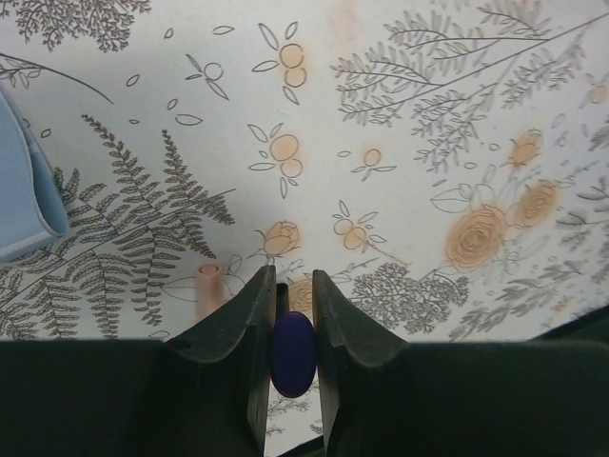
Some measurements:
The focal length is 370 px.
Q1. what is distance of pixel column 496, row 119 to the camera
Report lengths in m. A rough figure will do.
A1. Approx. 0.19 m

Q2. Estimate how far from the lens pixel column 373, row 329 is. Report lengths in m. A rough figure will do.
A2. Approx. 0.09 m

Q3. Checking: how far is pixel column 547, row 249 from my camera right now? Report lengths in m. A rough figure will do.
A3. Approx. 0.24 m

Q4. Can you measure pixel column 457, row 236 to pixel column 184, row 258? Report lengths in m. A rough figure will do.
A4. Approx. 0.15 m

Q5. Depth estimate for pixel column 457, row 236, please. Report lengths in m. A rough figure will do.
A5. Approx. 0.21 m

